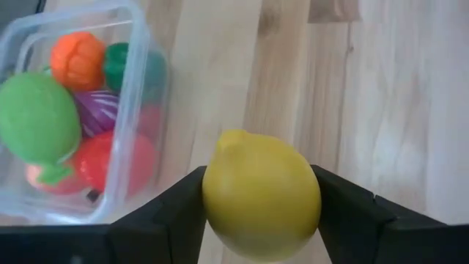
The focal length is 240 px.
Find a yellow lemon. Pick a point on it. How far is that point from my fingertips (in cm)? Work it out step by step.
Where the fingertips would meet: pixel (258, 174), depth ≈ 10.9 cm
Yellow lemon: pixel (261, 186), depth ≈ 7.6 cm
Forward = object depth - fingertip depth = 7.6 - 10.9 = -3.3 cm
Right of the fingertips ≈ -0.2 cm
Down from the fingertips ≈ -0.2 cm
Total distance = √(forward² + right² + down²) = √((-3.3)² + (-0.2)² + (-0.2)²) = 3.3 cm
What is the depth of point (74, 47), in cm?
19.1
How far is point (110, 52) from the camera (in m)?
0.200
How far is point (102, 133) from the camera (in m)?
0.190
